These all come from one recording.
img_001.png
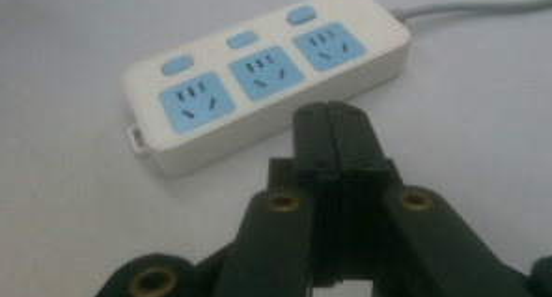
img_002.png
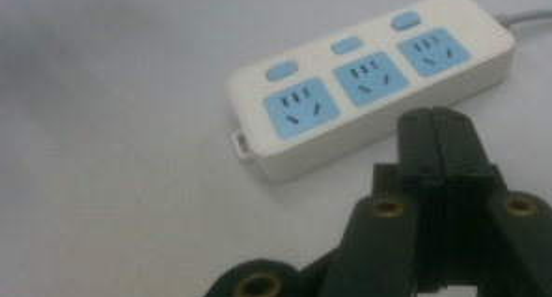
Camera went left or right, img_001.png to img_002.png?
left

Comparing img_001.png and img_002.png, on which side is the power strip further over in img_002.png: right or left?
right

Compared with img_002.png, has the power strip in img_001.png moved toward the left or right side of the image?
left

